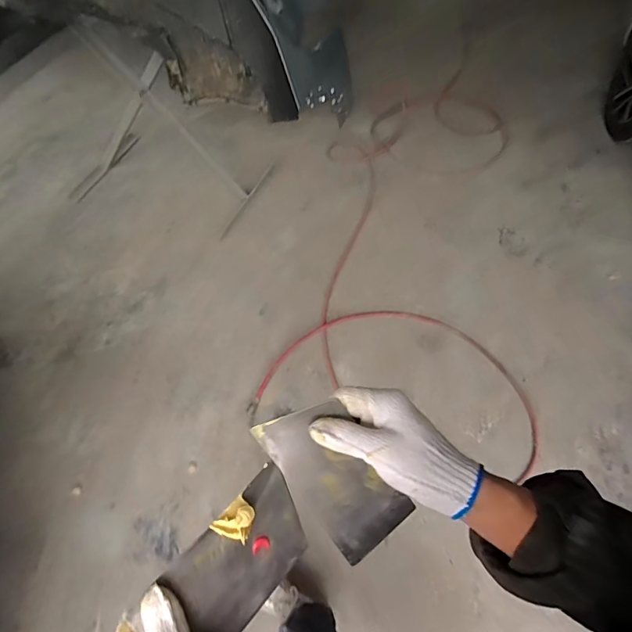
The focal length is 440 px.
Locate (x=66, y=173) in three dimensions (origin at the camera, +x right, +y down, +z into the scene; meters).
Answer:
(-1.405, -0.805, 2.455)

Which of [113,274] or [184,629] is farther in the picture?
[113,274]

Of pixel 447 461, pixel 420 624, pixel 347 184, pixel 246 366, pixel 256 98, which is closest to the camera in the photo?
pixel 447 461

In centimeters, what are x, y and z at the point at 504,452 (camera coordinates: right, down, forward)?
(63.2, 45.9, 146.3)

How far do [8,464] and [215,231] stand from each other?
1.212 m

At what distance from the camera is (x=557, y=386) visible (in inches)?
61.52

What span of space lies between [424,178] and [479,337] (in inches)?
36.47

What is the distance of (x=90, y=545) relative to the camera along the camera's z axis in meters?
1.372

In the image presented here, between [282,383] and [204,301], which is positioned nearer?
[282,383]

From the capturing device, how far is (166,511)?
55.34 inches

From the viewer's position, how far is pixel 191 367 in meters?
1.721

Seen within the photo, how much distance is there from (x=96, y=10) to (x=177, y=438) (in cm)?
137.1

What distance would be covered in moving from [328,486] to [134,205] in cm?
213.5

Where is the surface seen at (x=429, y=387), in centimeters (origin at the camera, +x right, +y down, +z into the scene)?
(41.2, 25.9, 157.8)

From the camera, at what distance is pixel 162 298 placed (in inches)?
74.99

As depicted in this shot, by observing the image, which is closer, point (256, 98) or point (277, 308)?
point (256, 98)

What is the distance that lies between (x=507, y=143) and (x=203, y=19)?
5.289 ft

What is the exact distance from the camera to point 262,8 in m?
1.220

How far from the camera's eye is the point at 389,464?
333 millimetres

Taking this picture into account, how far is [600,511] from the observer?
33.7 cm

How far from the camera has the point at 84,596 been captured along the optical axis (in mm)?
1299

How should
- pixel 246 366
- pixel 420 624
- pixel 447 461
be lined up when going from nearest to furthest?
pixel 447 461 < pixel 420 624 < pixel 246 366

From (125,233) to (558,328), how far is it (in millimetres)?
1928
